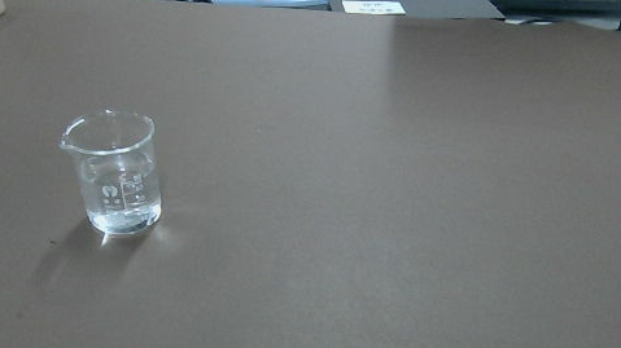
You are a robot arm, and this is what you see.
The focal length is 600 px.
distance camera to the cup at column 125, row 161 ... 333 millimetres.
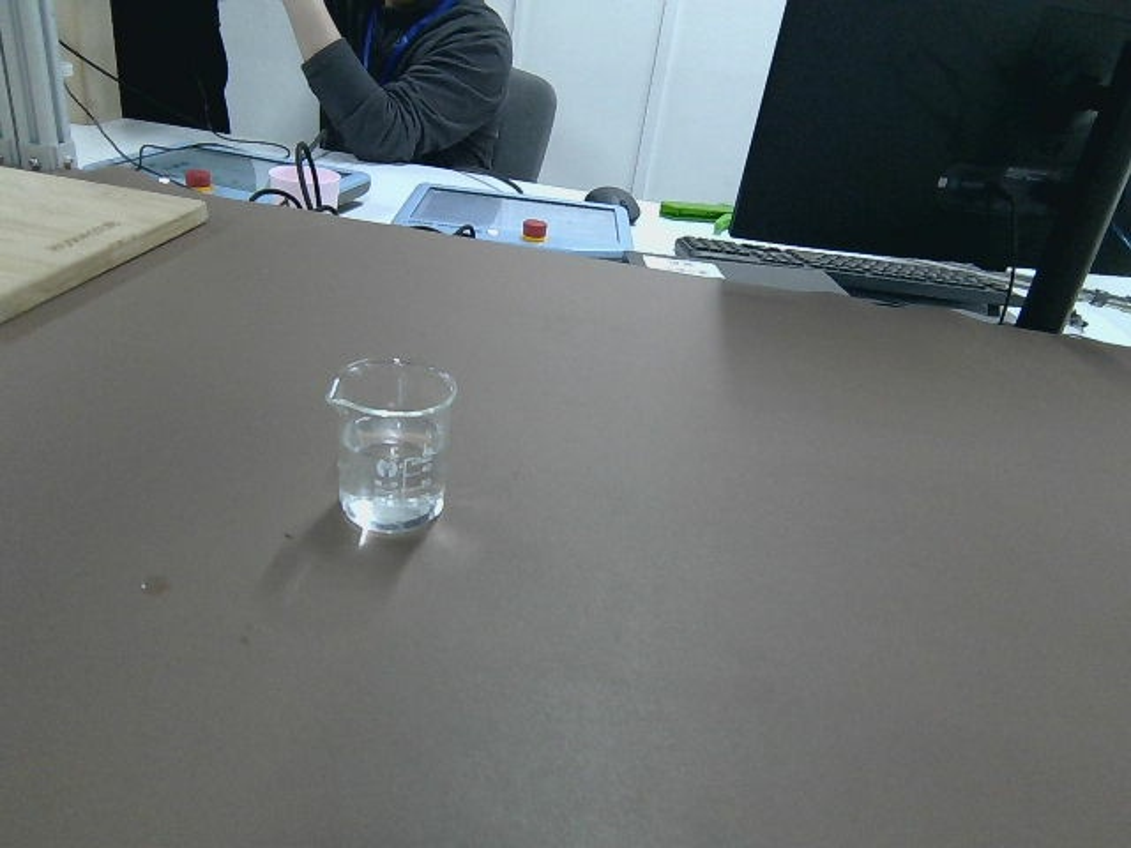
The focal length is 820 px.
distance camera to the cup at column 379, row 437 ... 321 millimetres.
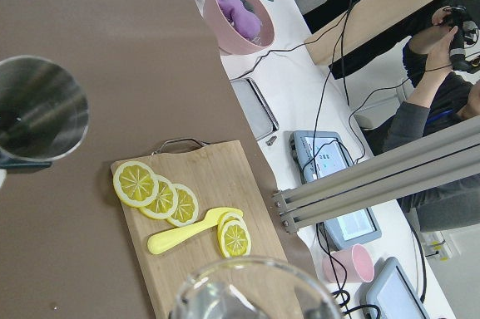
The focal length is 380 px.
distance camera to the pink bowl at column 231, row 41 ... 858 millimetres.
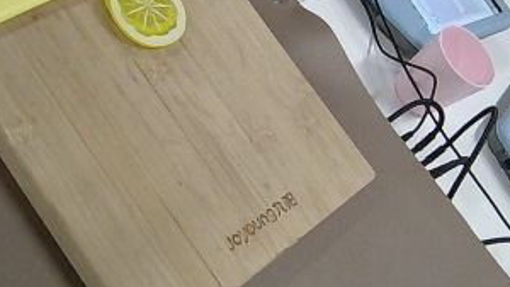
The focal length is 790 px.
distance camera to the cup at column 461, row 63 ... 792 millimetres.
